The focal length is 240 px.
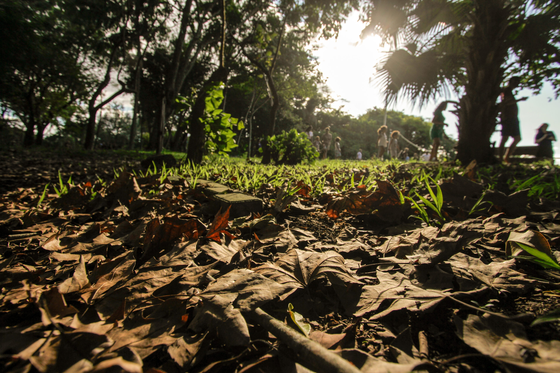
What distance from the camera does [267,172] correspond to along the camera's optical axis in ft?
11.0

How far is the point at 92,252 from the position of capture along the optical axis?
3.43ft

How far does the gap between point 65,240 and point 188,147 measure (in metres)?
3.34

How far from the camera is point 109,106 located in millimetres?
30984

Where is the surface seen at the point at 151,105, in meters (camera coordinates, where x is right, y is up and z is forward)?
(-11.62, 7.31, 22.16)

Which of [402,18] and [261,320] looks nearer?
[261,320]

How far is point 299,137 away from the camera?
22.2ft

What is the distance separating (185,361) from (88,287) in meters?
0.46

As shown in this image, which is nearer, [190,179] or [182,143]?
[190,179]

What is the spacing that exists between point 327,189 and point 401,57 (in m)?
5.88

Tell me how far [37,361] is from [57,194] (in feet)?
7.18

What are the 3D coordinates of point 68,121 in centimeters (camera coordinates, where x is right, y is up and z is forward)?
(-1843, 566, 2131)

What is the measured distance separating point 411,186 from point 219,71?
13.2 ft

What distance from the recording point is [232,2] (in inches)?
401

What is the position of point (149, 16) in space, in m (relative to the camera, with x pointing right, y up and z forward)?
(-5.79, 7.55, 10.83)

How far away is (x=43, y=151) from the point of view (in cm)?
716

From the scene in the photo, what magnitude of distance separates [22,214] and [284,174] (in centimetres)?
239

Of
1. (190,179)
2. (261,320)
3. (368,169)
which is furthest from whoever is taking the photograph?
(368,169)

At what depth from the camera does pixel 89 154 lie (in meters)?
6.69

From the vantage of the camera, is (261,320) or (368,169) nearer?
(261,320)

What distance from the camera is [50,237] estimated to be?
1.16 m

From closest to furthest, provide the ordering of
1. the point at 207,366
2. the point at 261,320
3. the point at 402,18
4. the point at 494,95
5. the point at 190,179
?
the point at 207,366 < the point at 261,320 < the point at 190,179 < the point at 494,95 < the point at 402,18

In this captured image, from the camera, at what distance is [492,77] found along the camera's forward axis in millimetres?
4367
